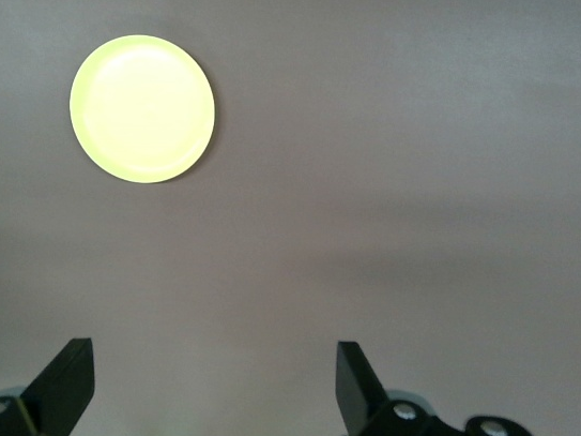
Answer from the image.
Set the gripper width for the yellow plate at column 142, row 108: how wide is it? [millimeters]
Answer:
Around 185 mm, I'd say.
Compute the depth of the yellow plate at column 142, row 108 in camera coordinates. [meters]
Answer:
0.540 m, roughly.
